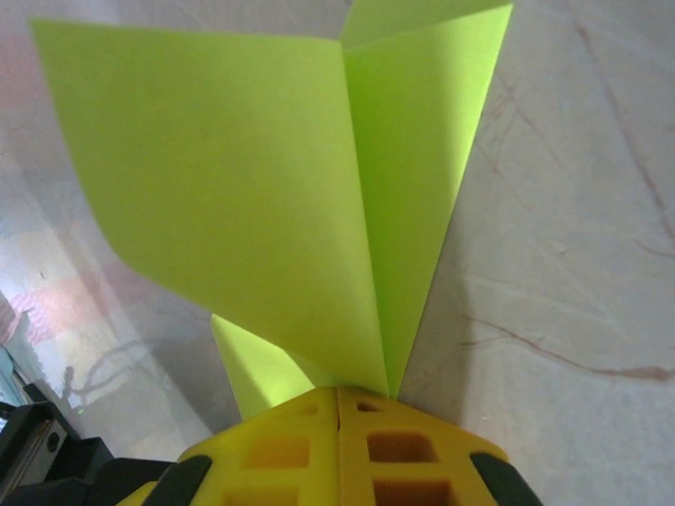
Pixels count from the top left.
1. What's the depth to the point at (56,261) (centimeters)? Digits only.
21.2
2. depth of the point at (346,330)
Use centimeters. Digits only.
8.0
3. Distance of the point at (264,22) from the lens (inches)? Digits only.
2.8
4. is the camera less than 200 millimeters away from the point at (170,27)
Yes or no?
Yes.
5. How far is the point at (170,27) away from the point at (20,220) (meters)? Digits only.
0.202
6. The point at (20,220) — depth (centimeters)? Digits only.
23.0
